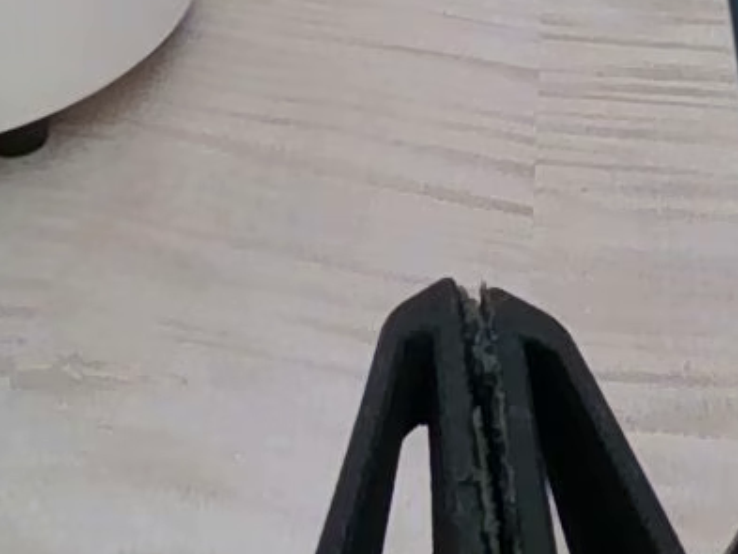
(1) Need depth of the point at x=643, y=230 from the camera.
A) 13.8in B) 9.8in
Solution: A) 13.8in
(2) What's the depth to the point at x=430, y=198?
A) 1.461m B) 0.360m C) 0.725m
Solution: B) 0.360m
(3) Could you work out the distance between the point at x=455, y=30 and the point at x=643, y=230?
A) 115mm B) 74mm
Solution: A) 115mm
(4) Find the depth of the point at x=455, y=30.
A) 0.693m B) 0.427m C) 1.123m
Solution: B) 0.427m
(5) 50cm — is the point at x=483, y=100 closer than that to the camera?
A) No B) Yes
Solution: B) Yes
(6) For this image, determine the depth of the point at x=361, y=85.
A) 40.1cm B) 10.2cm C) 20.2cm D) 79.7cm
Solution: A) 40.1cm
